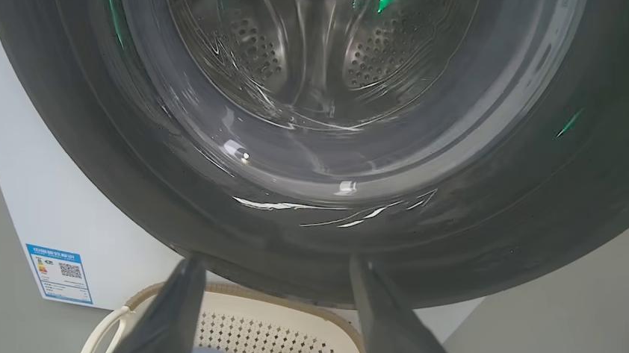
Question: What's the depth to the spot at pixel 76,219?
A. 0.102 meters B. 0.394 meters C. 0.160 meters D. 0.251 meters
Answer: B. 0.394 meters

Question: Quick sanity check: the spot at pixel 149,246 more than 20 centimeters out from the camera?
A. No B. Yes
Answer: B. Yes

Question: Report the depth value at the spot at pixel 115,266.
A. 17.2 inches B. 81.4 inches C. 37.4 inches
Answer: A. 17.2 inches

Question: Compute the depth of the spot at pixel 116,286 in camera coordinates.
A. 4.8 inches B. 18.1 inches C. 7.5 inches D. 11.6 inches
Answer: B. 18.1 inches

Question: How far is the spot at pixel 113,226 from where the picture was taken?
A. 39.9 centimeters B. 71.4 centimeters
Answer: A. 39.9 centimeters

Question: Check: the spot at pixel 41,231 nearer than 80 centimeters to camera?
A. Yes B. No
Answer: A. Yes

